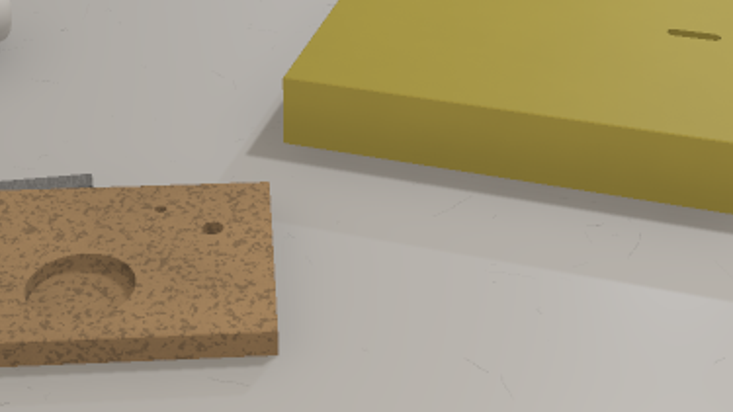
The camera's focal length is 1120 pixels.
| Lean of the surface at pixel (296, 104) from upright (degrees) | 0 |
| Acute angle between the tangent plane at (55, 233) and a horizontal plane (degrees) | 0 |
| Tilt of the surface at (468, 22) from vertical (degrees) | 90 |
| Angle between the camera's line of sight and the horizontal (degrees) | 34 |
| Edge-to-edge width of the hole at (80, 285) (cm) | 4 |
